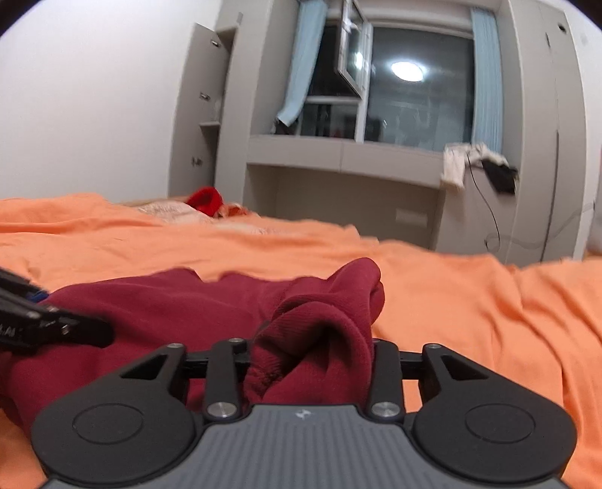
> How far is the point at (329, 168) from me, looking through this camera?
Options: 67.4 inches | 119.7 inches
67.4 inches
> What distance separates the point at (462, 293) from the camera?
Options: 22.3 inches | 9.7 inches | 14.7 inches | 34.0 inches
14.7 inches
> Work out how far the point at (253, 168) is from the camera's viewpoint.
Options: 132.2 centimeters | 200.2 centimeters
200.2 centimeters
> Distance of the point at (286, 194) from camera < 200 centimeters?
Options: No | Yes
No
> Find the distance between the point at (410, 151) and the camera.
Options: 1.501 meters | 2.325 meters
1.501 meters
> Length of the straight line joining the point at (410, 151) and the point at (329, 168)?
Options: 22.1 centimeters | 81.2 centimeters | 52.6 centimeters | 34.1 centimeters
52.6 centimeters
